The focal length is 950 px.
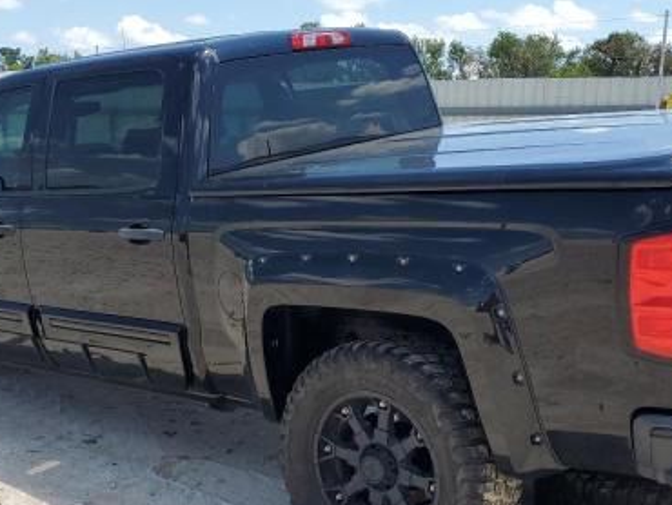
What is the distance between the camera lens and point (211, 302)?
143 inches

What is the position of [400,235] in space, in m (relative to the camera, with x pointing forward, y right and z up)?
(2.93, 0.20, 0.05)

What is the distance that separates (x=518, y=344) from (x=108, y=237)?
2.01m

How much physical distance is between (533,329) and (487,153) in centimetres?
75

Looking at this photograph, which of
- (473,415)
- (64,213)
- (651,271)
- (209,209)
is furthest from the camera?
(64,213)

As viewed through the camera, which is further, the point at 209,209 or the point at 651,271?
the point at 209,209

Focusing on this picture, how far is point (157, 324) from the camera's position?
3.89m

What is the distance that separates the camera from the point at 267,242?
333 centimetres

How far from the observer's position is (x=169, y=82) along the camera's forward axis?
3860 mm

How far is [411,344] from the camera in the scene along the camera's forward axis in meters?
3.08

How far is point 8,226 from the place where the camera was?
4512 mm

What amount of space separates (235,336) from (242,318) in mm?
113

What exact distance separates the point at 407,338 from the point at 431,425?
323mm

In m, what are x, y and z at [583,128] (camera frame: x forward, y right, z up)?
(3.74, 0.97, 0.49)

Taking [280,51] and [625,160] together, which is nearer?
[625,160]

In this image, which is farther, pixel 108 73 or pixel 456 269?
pixel 108 73

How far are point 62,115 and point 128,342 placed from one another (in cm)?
111

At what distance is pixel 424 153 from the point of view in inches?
137

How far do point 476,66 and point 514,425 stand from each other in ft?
162

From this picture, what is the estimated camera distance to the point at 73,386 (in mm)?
5721

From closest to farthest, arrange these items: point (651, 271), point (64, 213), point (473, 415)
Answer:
point (651, 271), point (473, 415), point (64, 213)

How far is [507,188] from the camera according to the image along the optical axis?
8.79 feet

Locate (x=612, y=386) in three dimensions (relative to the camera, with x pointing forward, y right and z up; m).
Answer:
(2.57, 0.76, -0.37)
